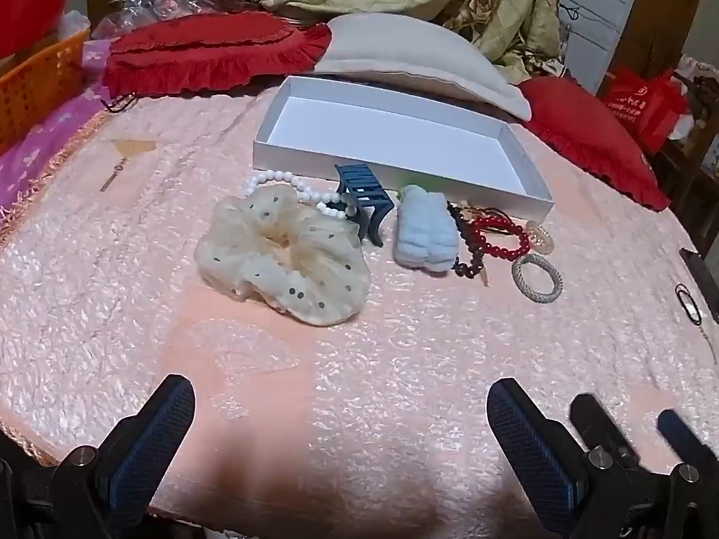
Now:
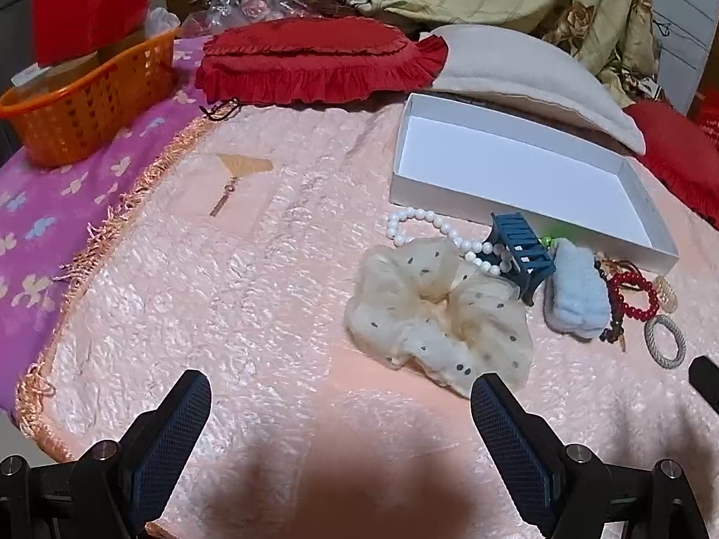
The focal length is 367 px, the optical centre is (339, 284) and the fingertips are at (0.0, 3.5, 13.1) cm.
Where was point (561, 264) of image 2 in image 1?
[408, 205]
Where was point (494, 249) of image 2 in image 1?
[341, 197]
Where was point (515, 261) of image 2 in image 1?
[356, 203]
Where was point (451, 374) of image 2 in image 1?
[285, 298]
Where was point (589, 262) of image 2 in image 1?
[441, 204]
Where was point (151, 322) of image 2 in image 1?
[46, 280]
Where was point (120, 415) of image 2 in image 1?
[18, 357]
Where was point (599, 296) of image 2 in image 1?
[446, 231]
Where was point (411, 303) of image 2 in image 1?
[253, 241]
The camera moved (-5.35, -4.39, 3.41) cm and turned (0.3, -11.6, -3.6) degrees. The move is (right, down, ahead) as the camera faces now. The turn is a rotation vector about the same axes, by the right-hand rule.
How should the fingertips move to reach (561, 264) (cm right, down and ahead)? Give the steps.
In image 1: (408, 205)
Lens distortion: too large to triangulate
Depth ≈ 25.0 cm
Right of the camera ≈ 17.4 cm
Down from the camera ≈ -1.6 cm
Offset = (right, down, depth) - fingertips = (17.4, -1.6, 25.0) - (0.0, 3.5, 13.1) = (17.4, -5.1, 11.9) cm
If I closed now, would that point be between the fingertips? no
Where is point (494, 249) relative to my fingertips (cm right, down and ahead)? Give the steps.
In image 1: (341, 197)
Lens distortion: too large to triangulate
Depth ≈ 27.4 cm
Right of the camera ≈ 12.3 cm
Down from the camera ≈ -2.8 cm
Offset = (right, down, depth) - fingertips = (12.3, -2.8, 27.4) - (0.0, 3.5, 13.1) = (12.3, -6.3, 14.3) cm
If I closed now, would that point be between the fingertips? no
